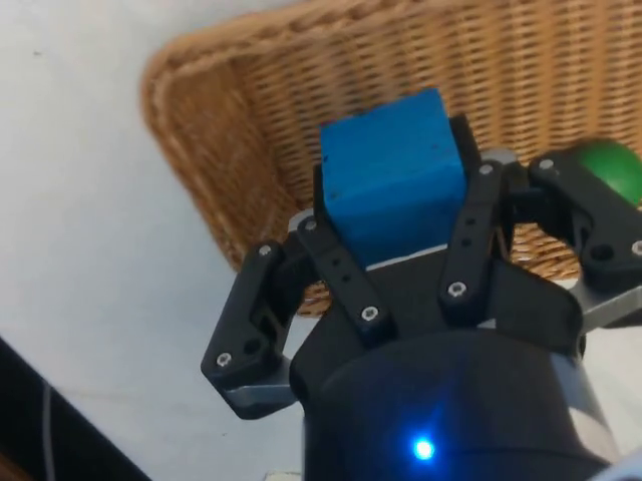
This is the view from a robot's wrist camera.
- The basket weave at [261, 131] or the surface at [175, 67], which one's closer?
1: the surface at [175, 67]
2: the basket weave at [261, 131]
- 1
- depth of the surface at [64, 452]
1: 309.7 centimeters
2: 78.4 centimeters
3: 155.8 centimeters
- 2
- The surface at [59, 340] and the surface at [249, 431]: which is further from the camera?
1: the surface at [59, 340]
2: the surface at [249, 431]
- 2
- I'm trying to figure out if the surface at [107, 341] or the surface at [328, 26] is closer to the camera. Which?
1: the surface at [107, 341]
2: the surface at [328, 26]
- 2
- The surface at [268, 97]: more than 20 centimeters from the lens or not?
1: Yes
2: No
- 1
